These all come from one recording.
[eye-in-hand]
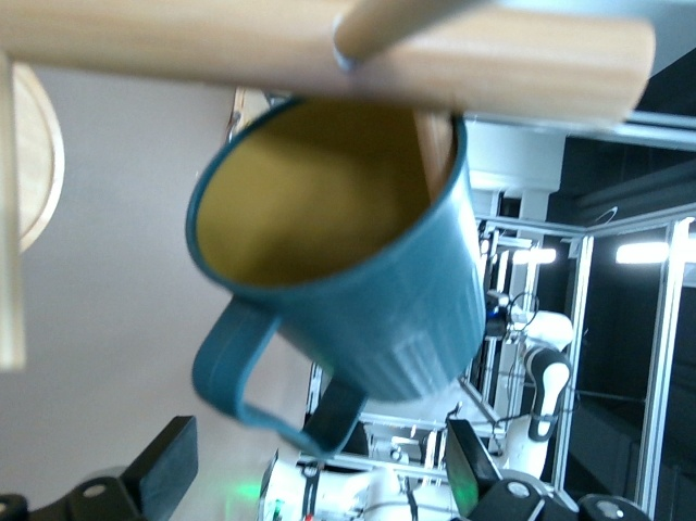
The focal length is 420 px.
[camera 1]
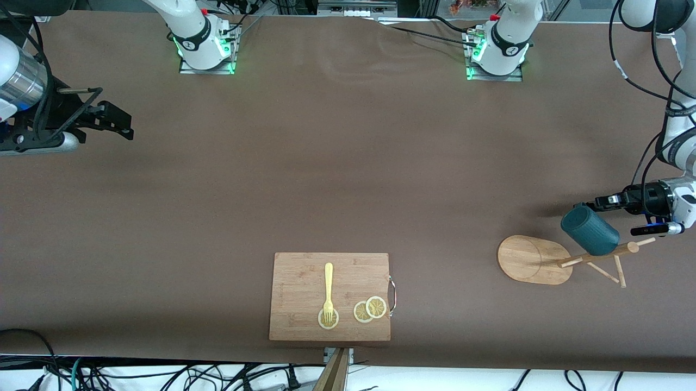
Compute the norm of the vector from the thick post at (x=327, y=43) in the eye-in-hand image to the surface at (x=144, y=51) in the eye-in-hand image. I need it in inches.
Just about 1.7 inches.

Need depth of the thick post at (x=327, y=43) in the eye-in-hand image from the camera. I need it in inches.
3.6 inches or so.

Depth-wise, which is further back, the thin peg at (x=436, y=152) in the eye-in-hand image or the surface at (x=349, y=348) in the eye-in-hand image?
The surface at (x=349, y=348) in the eye-in-hand image sits farther back.

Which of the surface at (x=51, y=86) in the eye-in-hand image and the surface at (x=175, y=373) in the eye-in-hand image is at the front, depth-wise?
The surface at (x=51, y=86) in the eye-in-hand image.

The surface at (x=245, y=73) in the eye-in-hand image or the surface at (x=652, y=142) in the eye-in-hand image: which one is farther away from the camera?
Farther: the surface at (x=652, y=142) in the eye-in-hand image

